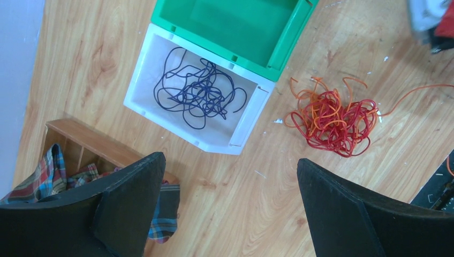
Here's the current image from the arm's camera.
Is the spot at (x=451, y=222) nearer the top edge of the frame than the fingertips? no
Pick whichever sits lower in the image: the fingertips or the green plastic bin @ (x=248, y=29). the fingertips
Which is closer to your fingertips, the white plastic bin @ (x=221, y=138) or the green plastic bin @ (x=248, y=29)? the white plastic bin
